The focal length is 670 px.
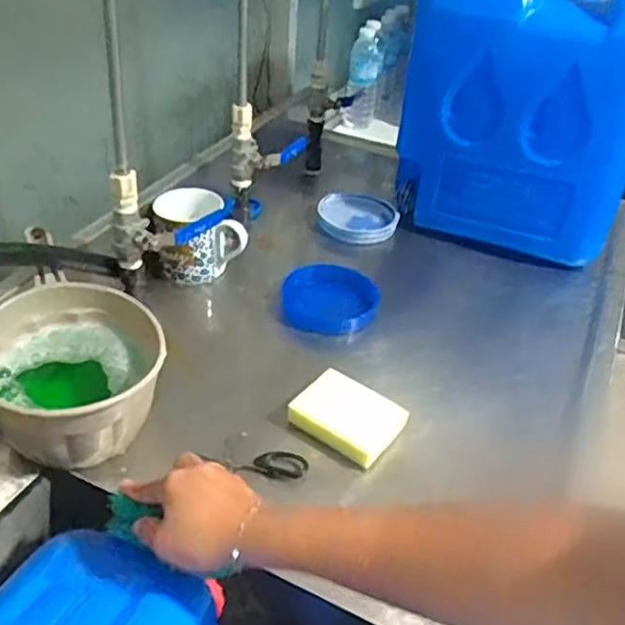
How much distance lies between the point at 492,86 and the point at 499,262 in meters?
0.255

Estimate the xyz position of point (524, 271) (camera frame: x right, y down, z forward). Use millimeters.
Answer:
(308, -60, 976)

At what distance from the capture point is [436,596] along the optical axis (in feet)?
1.342

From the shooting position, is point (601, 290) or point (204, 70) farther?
point (204, 70)

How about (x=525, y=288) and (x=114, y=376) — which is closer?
(x=114, y=376)

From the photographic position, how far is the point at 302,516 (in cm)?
45.4

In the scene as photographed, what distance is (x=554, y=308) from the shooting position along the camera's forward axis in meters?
0.902

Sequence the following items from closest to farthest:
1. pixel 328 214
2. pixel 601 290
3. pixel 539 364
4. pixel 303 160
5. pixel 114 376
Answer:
pixel 114 376 → pixel 539 364 → pixel 601 290 → pixel 328 214 → pixel 303 160

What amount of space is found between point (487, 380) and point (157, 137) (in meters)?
0.578

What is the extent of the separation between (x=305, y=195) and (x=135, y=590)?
0.802 metres

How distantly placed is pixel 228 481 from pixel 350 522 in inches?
4.61

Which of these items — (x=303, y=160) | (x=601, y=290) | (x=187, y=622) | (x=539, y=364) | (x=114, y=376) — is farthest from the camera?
(x=303, y=160)

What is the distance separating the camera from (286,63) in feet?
4.009

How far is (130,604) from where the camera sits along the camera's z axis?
48.7 cm

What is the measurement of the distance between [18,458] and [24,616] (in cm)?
20.9

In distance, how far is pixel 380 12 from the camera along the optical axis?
4.704 feet

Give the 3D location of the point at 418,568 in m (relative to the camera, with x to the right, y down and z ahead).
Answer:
(0.064, 0.153, 0.409)

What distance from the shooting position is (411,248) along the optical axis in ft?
3.322

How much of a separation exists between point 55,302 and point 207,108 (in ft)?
1.698

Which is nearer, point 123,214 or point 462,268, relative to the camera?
point 123,214

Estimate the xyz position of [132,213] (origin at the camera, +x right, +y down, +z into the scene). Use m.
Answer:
(-0.191, -0.105, 0.710)

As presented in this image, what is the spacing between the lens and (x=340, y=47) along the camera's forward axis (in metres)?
1.367

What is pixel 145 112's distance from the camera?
92.9 cm
